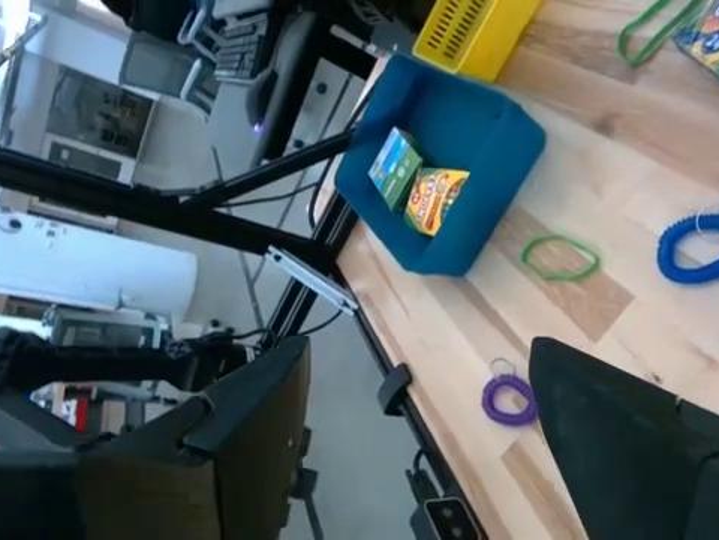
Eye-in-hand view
In terms of distance to the camera, which is greater: the surface at (57, 173) or the surface at (593, 297)? surface at (57, 173)
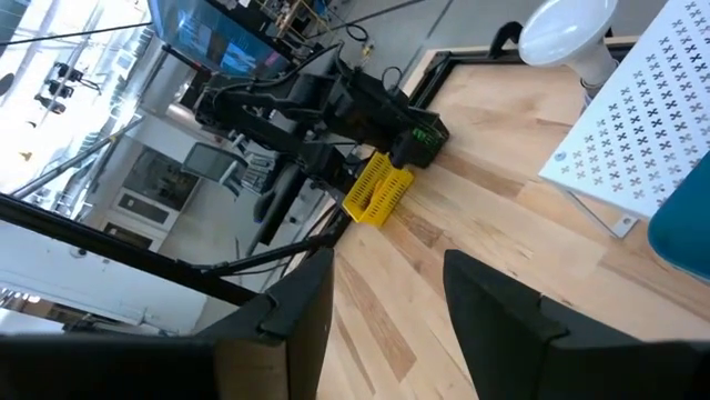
In terms of distance to the camera, which is greater: the surface at (444, 150) or the surface at (525, 209)? surface at (444, 150)
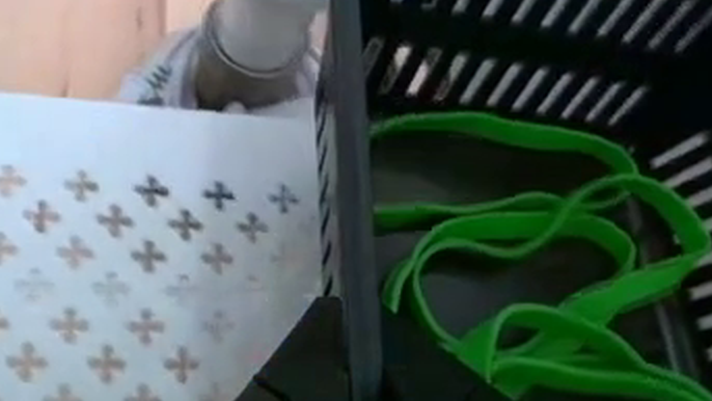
In terms of distance to the camera, which is greater: the surface at (127, 356) or the surface at (584, 36)? surface at (584, 36)
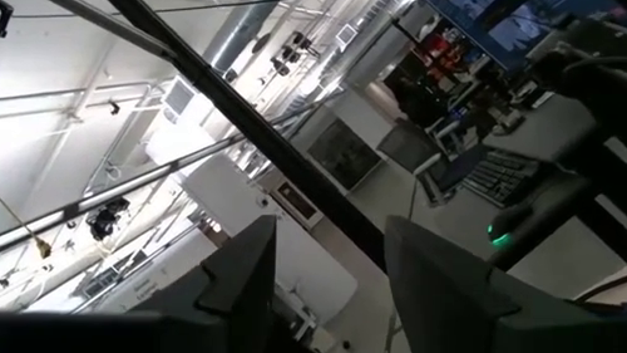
In terms of distance to the camera, which is greater: the surface at (227, 64) or the surface at (67, 106)? surface at (227, 64)
